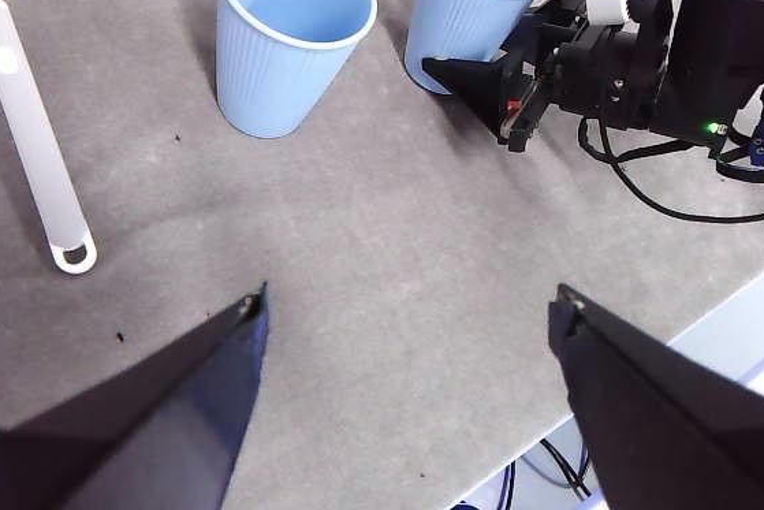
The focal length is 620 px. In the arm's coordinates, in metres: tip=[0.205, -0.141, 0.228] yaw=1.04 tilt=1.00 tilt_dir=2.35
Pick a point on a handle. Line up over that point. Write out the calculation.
Handle: at (67, 233)
Spot straight below the gripper: (246, 473)
Offset right in the picture ≈ -0.106 m
Offset up in the picture ≈ 0.101 m
Picture right, in the arm's axes = (cos(yaw), sin(yaw)) = (cos(1.04), sin(1.04)) = (0.506, 0.862)
Picture up, in the arm's axes = (-sin(yaw), cos(yaw)) = (-0.862, 0.506)
Move = offset right × picture right + offset up × picture up = -0.106 × (0.506, 0.862) + 0.101 × (-0.862, 0.506) = (-0.141, -0.040) m
Target = tip + move = (0.205, -0.141) + (-0.141, -0.040) = (0.064, -0.181) m
Length of the move = √((-0.141)² + (-0.040)²) = 0.147 m
Already lined up (within 0.02 m)? 0.147 ≥ 0.02, so no
